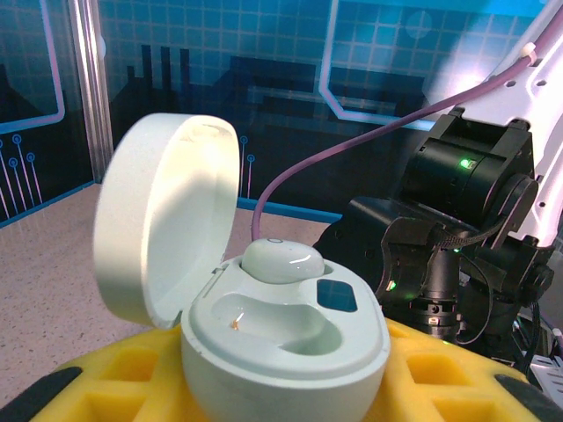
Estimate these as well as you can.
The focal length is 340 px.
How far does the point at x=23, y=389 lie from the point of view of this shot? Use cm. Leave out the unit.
32
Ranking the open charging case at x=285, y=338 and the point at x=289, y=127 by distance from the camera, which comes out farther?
point at x=289, y=127
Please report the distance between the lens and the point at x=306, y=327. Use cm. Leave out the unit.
6
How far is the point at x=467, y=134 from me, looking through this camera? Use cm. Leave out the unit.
26
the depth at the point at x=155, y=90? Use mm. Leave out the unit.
740
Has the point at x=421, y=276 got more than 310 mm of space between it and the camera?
No.
